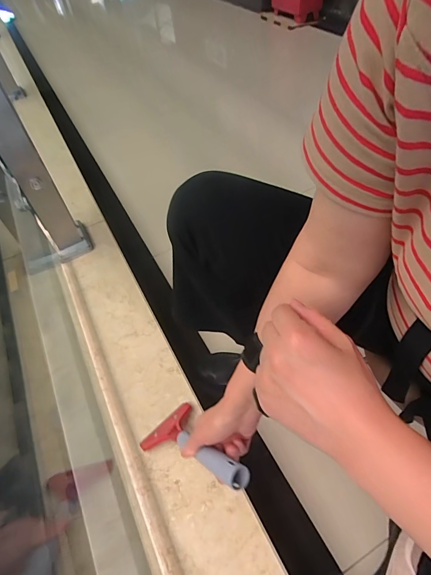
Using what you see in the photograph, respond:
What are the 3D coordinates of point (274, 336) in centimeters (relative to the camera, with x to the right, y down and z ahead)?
(4.5, 3.8, 26.6)

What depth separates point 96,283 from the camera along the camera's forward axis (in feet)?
2.54

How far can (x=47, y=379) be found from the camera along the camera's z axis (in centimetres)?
64.3

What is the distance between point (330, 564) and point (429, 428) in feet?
1.07

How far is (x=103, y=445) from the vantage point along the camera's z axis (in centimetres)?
56.2

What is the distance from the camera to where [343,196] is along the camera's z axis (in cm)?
26.2

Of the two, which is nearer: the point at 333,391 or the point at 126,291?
the point at 333,391

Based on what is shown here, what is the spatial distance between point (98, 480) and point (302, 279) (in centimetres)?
43.8

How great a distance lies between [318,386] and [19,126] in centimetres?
69.6

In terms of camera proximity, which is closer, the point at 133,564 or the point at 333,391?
the point at 333,391

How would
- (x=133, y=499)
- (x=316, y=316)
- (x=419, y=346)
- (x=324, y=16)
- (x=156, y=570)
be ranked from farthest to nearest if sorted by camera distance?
(x=324, y=16) > (x=133, y=499) > (x=156, y=570) > (x=419, y=346) > (x=316, y=316)

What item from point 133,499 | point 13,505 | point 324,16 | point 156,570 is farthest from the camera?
point 324,16

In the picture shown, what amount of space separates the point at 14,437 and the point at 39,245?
0.46 meters

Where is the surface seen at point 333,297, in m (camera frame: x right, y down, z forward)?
(0.121, 0.010, 0.355)

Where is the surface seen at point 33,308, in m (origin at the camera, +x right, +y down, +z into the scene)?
(-0.387, 0.044, 0.733)

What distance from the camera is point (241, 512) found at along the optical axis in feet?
1.60

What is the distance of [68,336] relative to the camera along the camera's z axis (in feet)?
2.27

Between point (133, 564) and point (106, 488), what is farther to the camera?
point (106, 488)

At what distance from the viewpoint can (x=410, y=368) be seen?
38.8 centimetres

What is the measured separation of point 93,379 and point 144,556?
286mm

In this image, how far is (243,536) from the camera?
0.47 metres

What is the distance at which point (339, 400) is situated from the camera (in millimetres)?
226

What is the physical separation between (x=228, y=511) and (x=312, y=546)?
187 mm
